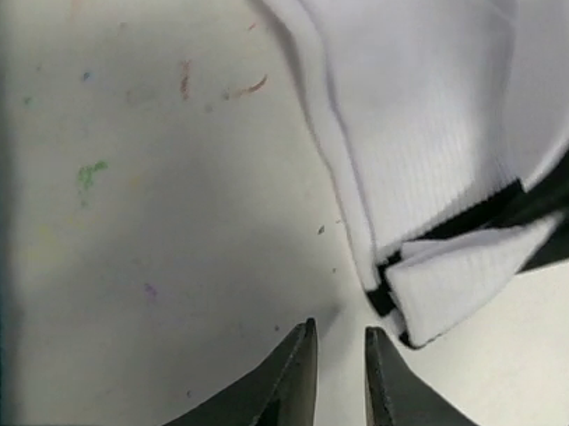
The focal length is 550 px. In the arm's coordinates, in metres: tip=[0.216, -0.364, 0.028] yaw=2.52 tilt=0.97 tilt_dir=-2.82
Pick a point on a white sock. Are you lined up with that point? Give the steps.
White sock: at (420, 101)
Where the gripper would land, going straight down: (304, 324)
Gap right in the picture ≈ 0.039 m
Gap up in the picture ≈ 0.067 m
Picture right, in the arm's axes = (cos(yaw), sin(yaw)) = (cos(2.52), sin(2.52)) = (-0.813, 0.582)
Picture up, in the arm's axes = (-sin(yaw), cos(yaw)) = (-0.582, -0.813)
Move = gap right × picture right + gap up × picture up = 0.039 × (-0.813, 0.582) + 0.067 × (-0.582, -0.813) = (-0.071, -0.032) m
New position = tip + move = (0.216, -0.364) + (-0.071, -0.032) = (0.145, -0.396) m
Distance to move = √((-0.071)² + (-0.032)²) = 0.078 m
Lined up (within 0.02 m)? 0.078 ≥ 0.02, so no
